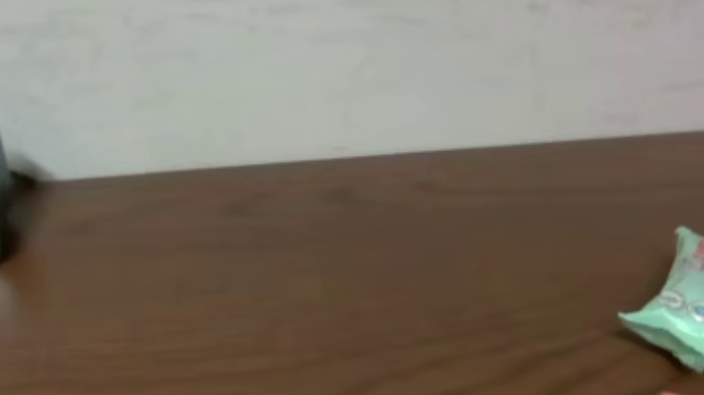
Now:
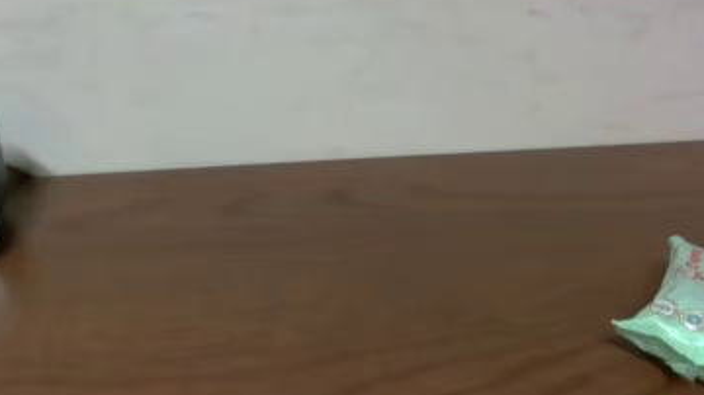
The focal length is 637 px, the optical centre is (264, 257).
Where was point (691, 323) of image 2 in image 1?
[699, 315]
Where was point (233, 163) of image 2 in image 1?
[236, 164]
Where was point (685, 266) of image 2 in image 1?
[692, 258]
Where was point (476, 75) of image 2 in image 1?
[477, 70]
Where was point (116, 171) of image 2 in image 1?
[119, 174]
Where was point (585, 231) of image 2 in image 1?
[591, 225]
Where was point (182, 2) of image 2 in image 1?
[182, 5]
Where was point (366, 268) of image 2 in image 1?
[371, 266]
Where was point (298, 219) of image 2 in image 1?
[301, 219]
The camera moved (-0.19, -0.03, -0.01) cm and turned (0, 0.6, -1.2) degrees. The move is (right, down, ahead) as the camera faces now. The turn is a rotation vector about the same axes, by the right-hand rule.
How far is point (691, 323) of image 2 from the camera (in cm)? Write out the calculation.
Same point in image 1: (699, 315)
Lens distortion: small
Corrected for the turn = (699, 315) rotated by (0, -0.6, 1.2) degrees = (688, 324)
Shift in x = 688 − 691 = -3 px, too small to triangulate
Estimated depth ≈ 33.7 cm
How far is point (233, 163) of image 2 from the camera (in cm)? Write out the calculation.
Same point in image 1: (236, 164)
Lens distortion: small
Corrected for the turn = (236, 164) rotated by (0, -0.6, 1.2) degrees = (231, 163)
Shift in x = 231 − 233 = -2 px, too small to triangulate
Estimated depth ≈ 61.9 cm
